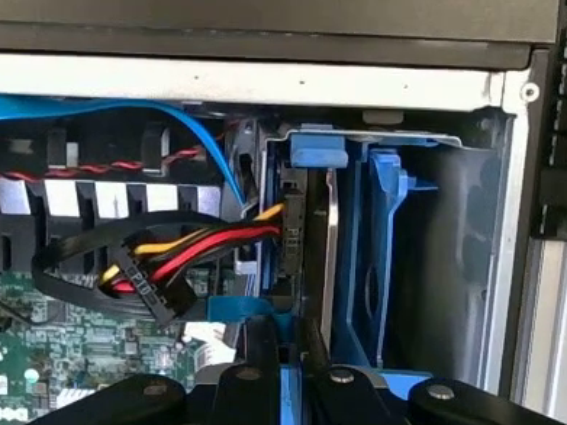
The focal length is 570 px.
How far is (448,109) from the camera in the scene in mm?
158

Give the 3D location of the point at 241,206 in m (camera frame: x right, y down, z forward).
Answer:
(-0.017, -0.003, 0.229)

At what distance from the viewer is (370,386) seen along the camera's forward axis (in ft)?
0.353

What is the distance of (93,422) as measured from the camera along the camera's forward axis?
0.091 metres

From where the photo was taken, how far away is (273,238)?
174 millimetres

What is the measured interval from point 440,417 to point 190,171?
5.74 inches

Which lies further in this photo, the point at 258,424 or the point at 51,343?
the point at 51,343

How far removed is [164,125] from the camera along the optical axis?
0.216 meters

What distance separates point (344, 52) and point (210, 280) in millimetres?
182

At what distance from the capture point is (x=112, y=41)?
0.147 metres

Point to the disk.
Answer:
(308, 254)

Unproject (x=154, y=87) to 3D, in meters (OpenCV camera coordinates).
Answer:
(-0.035, -0.034, 0.150)

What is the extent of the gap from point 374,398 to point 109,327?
0.831 feet

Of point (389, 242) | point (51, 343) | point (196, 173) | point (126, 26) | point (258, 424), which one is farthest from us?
point (51, 343)

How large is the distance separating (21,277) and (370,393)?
0.874ft

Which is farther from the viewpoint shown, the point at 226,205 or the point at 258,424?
the point at 226,205

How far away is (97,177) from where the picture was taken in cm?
21.9

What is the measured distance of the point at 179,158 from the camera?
0.221 meters
